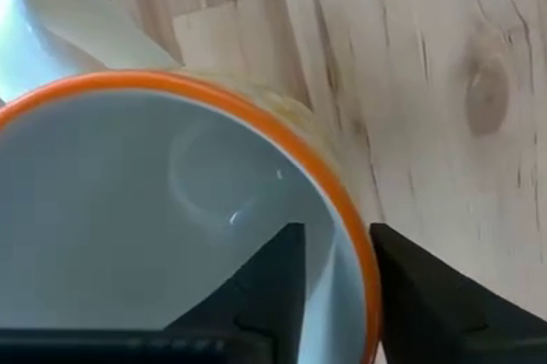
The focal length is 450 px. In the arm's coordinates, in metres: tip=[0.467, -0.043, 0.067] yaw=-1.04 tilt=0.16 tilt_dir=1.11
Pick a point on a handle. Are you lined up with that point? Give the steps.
Handle: pixel (39, 32)
Where the gripper would land: (344, 176)
Error right in the image: about -0.057 m
Error up in the image: about 0.049 m
Image right, in the arm's axes = (cos(yaw), sin(yaw)) = (cos(-1.04), sin(-1.04)) = (0.506, -0.862)
Image up, in the arm's axes = (-sin(yaw), cos(yaw)) = (0.862, 0.506)
Move = error right * image right + error up * image up = -0.057 * (0.506, -0.862) + 0.049 * (0.862, 0.506) = (0.013, 0.074) m
Goal = tip + move = (0.467, -0.043) + (0.013, 0.074) = (0.480, 0.031) m
Length of the move = sqrt(0.013^2 + 0.074^2) = 0.075 m
Lined up (within 0.02 m)? 0.075 >= 0.02, so no
